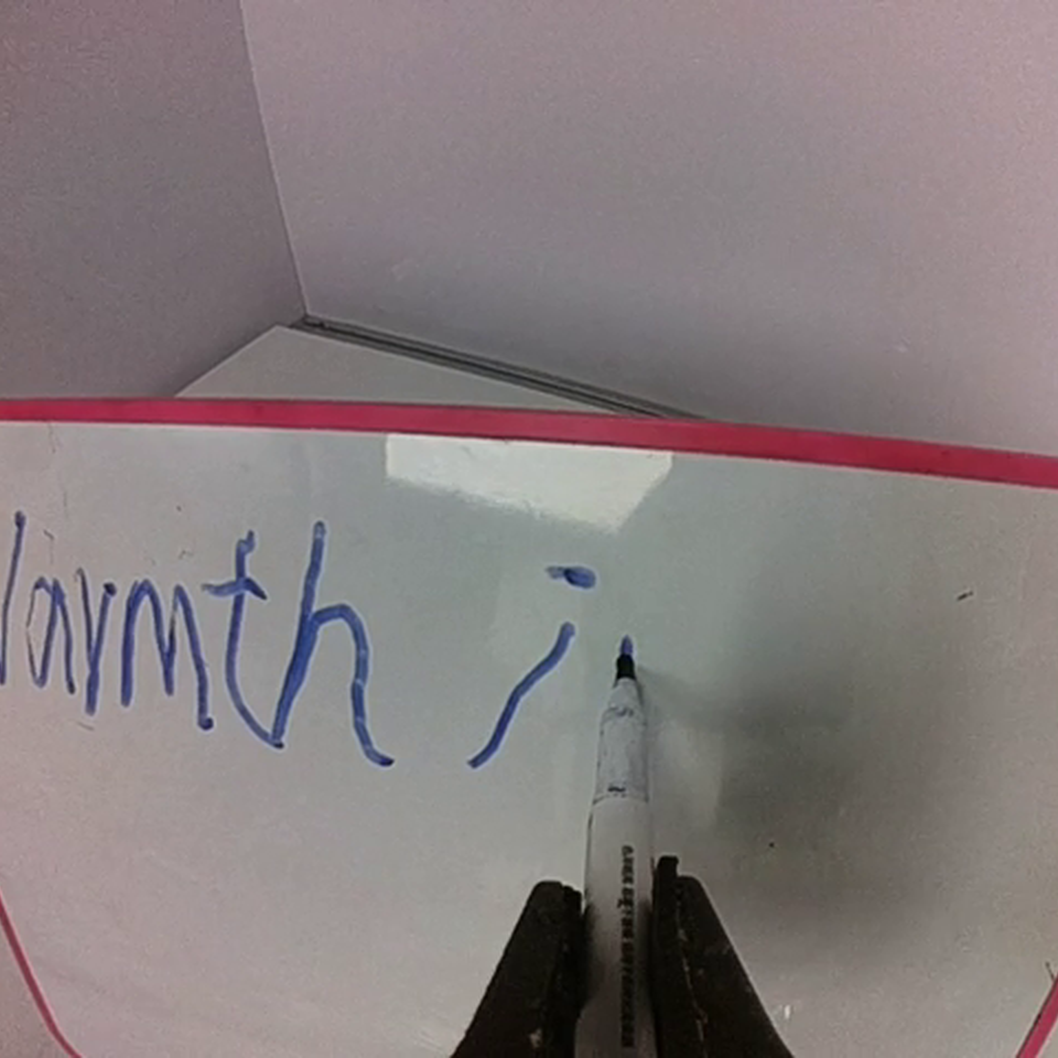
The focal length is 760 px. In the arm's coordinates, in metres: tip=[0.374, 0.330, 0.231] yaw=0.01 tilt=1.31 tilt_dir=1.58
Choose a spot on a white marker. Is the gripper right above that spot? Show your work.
White marker: at (616, 1019)
Spot straight below the gripper: (627, 910)
Offset right in the image ≈ -0.001 m
Offset up in the image ≈ -0.018 m
Image right, in the arm's axes = (cos(yaw), sin(yaw)) = (cos(0.01), sin(0.01)) = (1.000, 0.010)
Image up, in the arm's axes = (-sin(yaw), cos(yaw)) = (-0.010, 1.000)
Move = offset right · image right + offset up · image up = -0.001 · (1.000, 0.010) + (-0.018) · (-0.010, 1.000) = (-0.001, -0.018) m
Target = tip + move = (0.374, 0.330) + (-0.001, -0.018) = (0.373, 0.312) m
Distance to move = √((-0.001)² + (-0.018)²) = 0.018 m
Lined up (within 0.02 m)? 0.018 < 0.02, so yes
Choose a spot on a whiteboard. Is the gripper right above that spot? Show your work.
Whiteboard: at (267, 827)
Spot straight below the gripper: (627, 910)
Offset right in the image ≈ -0.087 m
Offset up in the image ≈ 0.038 m
Image right, in the arm's axes = (cos(yaw), sin(yaw)) = (cos(0.01), sin(0.01)) = (1.000, 0.010)
Image up, in the arm's axes = (-sin(yaw), cos(yaw)) = (-0.010, 1.000)
Move = offset right · image right + offset up · image up = -0.087 · (1.000, 0.010) + 0.038 · (-0.010, 1.000) = (-0.087, 0.037) m
Target = tip + move = (0.374, 0.330) + (-0.087, 0.037) = (0.287, 0.367) m
Distance to move = √((-0.087)² + 0.037²) = 0.095 m
Lined up (within 0.02 m)? 0.095 ≥ 0.02, so no
